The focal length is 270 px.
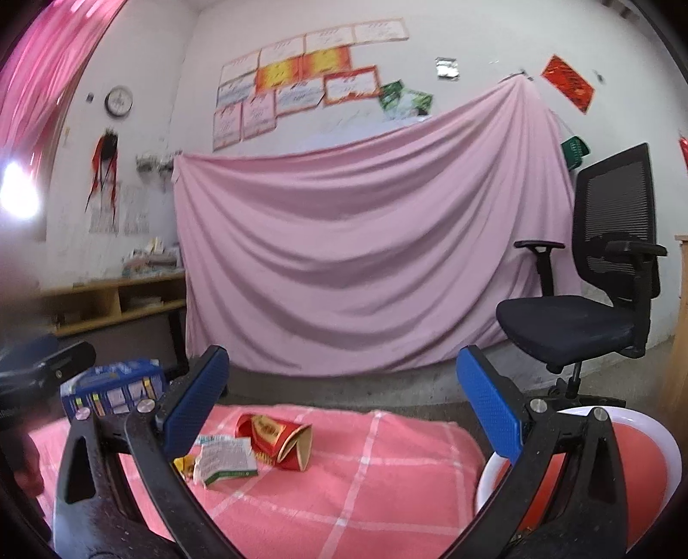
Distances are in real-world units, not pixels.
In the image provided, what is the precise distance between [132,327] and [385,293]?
1256 millimetres

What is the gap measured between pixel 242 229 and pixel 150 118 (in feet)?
3.51

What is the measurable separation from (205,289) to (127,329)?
51.5 cm

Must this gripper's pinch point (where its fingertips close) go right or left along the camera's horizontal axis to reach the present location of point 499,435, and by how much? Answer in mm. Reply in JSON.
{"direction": "right", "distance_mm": 52}

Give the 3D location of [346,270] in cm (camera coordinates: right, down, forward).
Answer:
(2.5, -1.2, 100.3)

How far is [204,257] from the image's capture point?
3.672 feet

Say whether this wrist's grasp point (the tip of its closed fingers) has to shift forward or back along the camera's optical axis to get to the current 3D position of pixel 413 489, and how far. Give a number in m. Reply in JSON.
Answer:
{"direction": "forward", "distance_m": 0.047}

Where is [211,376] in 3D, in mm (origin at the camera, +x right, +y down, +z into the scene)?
(-50, 40, 89)

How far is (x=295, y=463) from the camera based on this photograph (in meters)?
0.22

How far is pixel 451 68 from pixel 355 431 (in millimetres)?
1401

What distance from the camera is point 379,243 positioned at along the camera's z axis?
3.180 ft

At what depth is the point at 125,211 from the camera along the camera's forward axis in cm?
102.3

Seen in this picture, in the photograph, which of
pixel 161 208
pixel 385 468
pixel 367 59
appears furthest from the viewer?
pixel 161 208

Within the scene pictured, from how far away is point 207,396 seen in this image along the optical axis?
8.2 cm

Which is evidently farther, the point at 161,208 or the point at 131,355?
the point at 161,208

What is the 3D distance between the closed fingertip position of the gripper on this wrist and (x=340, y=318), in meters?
0.89

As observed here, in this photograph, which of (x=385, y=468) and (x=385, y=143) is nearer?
(x=385, y=468)

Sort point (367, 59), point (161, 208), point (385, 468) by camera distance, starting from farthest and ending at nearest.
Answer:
point (161, 208) > point (367, 59) > point (385, 468)

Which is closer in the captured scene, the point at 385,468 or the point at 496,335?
the point at 385,468

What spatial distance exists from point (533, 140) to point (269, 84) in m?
1.31

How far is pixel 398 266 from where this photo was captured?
3.179 ft

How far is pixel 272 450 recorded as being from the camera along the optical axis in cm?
23.2

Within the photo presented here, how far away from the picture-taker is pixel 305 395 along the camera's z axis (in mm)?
1174

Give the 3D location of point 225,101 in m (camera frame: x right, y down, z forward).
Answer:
(-0.649, -0.984, 1.168)

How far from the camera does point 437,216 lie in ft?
2.99

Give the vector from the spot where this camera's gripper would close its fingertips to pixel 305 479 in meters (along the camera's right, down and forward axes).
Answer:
(-0.035, 0.170, 0.075)

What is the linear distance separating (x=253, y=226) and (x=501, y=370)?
4.093 ft
